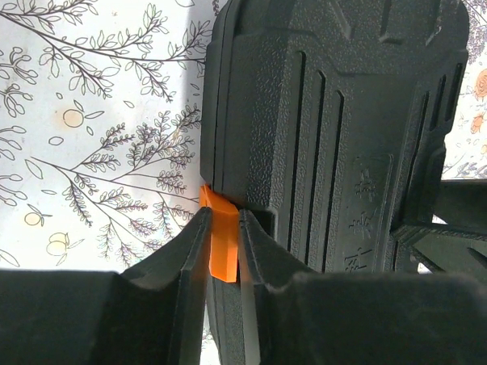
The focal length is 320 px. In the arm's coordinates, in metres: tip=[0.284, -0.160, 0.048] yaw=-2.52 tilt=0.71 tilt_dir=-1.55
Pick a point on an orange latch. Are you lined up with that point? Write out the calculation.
Orange latch: at (224, 229)
Where the gripper would land if lowered straight down: (201, 195)
Error right in the picture ≈ -0.004 m
Error up in the picture ≈ -0.002 m
Picture right, in the arm's axes = (cos(yaw), sin(yaw)) = (cos(-2.52), sin(-2.52)) = (-0.813, -0.582)
Picture up, in the arm's axes = (-sin(yaw), cos(yaw)) = (0.582, -0.813)
Move = error right × picture right + error up × picture up = -0.004 × (-0.813, -0.582) + (-0.002) × (0.582, -0.813) = (0.002, 0.004) m
New position = tip + move = (0.284, -0.160) + (0.002, 0.004) = (0.286, -0.156) m
Length of the move = √(0.002² + 0.004²) = 0.004 m
Lined up (within 0.02 m)? 0.004 < 0.02, so yes
